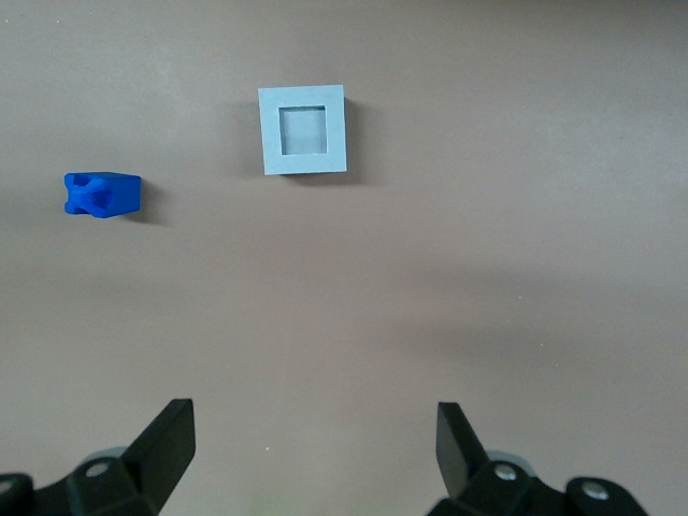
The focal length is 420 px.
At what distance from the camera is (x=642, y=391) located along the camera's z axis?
0.602 meters

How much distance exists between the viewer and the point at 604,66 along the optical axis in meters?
0.508

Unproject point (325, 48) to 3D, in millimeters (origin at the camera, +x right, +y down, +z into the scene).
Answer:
(-29, -255, 501)

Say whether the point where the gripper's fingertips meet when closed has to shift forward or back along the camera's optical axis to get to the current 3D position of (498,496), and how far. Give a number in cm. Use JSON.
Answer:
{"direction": "back", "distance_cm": 6.5}

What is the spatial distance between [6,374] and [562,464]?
834mm

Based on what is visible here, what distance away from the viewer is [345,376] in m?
0.595

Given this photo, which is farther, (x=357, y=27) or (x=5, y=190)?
(x=5, y=190)

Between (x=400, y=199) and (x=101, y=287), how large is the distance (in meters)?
0.424

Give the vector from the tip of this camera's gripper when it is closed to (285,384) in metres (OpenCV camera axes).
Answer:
(-0.082, 0.128, 0.442)

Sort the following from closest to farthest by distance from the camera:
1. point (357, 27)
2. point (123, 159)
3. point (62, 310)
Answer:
point (357, 27)
point (123, 159)
point (62, 310)

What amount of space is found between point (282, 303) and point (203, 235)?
0.139m

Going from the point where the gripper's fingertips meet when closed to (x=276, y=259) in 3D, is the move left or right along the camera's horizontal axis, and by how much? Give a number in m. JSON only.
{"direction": "left", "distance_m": 0.087}

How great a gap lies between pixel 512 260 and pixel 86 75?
594mm

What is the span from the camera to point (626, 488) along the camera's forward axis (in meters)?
0.634

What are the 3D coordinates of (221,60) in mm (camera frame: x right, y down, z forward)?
(-155, -243, 504)

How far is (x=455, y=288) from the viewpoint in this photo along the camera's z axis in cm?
56.8

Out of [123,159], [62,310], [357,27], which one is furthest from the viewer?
[62,310]

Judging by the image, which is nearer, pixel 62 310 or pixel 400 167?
pixel 400 167

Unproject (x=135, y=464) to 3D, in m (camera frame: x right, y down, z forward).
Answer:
(-0.055, 0.053, 0.106)

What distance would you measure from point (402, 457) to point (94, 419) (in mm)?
464

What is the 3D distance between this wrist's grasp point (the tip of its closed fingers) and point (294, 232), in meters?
0.410

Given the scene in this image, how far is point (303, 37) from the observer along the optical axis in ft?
1.635

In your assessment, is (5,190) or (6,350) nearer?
(5,190)

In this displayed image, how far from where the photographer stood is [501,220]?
0.548m

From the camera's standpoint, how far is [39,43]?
49.9 cm

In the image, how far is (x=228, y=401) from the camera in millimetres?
603

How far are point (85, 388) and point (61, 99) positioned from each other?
1.307ft
